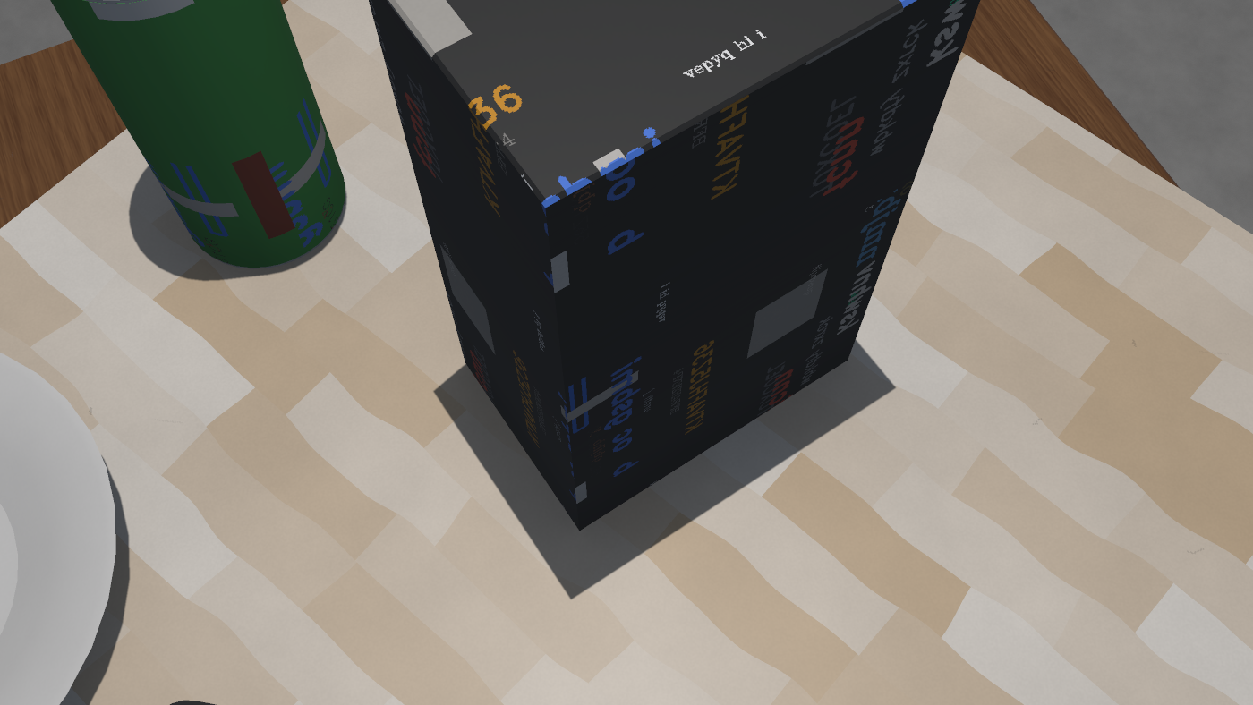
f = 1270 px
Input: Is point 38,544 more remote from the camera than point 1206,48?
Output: no
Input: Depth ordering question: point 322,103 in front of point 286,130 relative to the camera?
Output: no
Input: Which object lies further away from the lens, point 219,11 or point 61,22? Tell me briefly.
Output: It would be point 61,22.
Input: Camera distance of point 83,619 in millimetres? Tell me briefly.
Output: That's 344 millimeters.
